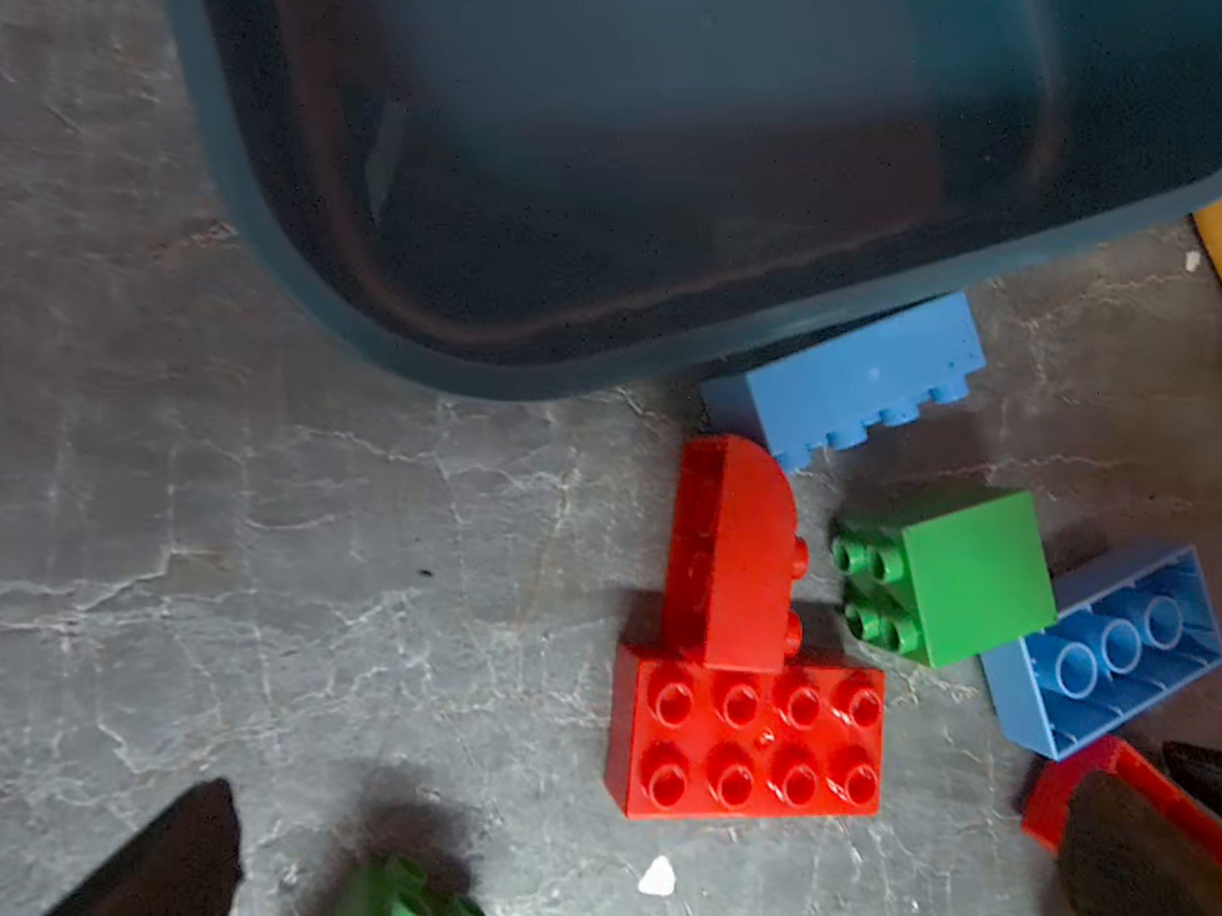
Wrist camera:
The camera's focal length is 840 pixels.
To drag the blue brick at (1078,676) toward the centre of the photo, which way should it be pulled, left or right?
Left.

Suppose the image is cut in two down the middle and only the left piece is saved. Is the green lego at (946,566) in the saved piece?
No.

